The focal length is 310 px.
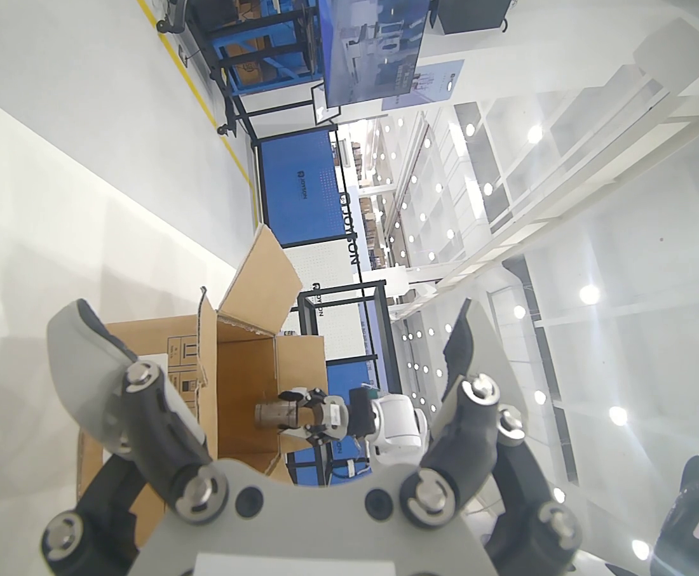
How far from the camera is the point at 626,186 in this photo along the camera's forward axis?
426.5 cm

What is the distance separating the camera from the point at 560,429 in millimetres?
4929

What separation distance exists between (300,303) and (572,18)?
4.466 meters

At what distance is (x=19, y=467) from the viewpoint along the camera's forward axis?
21.7 centimetres

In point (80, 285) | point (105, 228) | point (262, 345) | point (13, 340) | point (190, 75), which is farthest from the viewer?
point (190, 75)

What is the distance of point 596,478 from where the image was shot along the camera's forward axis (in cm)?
456.4

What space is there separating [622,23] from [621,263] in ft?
9.396

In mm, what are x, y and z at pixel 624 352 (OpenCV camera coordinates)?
(3749, 882, 4334)

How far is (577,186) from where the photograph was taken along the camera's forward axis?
4225 millimetres

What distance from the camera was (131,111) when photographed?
4.483ft

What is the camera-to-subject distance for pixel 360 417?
48.2 centimetres

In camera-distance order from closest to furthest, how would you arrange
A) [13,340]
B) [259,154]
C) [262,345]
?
[13,340] → [262,345] → [259,154]

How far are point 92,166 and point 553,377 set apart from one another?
6301 millimetres

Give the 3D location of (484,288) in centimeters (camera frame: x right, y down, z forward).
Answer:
(261.8, 1.3, 619.9)

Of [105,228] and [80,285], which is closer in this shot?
[80,285]

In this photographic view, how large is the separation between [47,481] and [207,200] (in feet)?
7.306

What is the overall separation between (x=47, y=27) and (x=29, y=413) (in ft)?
4.885

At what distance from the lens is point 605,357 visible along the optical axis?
453.6cm

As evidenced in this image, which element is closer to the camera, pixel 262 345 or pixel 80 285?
pixel 80 285

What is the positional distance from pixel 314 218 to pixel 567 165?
3.692m

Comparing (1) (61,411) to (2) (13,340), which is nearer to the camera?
(2) (13,340)

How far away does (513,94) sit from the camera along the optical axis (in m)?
3.852

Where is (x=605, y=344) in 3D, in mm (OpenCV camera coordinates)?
(3625, 800, 4526)
